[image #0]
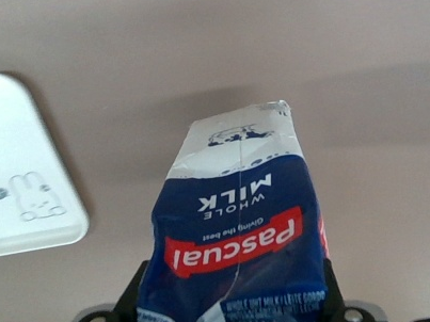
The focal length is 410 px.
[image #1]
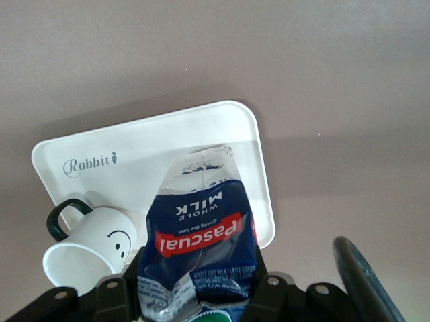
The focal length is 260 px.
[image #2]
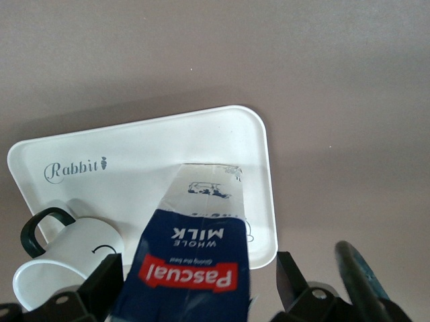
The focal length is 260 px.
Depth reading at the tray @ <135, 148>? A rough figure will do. About 30 cm.
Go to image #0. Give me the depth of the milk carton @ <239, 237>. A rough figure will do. About 13 cm.
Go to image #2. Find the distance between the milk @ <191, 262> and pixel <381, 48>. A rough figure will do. About 26 cm.
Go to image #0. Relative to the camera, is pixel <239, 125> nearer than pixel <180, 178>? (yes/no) No.
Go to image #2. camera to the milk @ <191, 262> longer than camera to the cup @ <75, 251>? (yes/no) No.
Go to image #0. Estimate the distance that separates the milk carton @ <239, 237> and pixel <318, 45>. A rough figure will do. About 30 cm.
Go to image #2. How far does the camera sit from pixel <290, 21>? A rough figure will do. About 25 cm.
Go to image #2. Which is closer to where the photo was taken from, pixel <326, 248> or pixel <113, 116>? Pixel <113, 116>.
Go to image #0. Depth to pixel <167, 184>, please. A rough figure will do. About 17 cm.
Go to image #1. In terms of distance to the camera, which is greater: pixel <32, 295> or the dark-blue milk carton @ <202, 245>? Pixel <32, 295>.
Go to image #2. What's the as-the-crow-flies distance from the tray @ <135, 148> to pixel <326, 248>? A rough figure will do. About 28 cm.
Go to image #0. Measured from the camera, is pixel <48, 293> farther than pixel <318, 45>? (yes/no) Yes.
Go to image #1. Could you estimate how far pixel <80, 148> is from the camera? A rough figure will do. About 34 cm.
